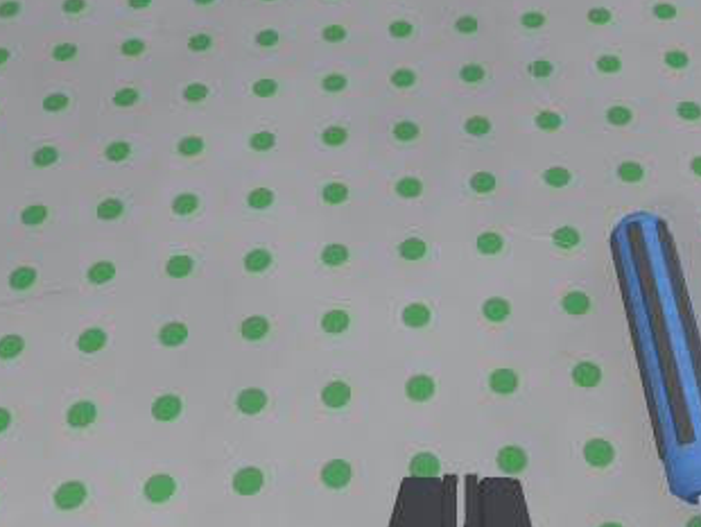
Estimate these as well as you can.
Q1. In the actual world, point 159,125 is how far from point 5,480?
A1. 0.110 meters

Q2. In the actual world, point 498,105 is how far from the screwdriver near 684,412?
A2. 0.115 meters

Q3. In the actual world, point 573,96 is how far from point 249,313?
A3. 0.114 meters

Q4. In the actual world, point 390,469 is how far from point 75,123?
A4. 0.145 meters

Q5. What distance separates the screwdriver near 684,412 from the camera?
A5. 0.252 meters

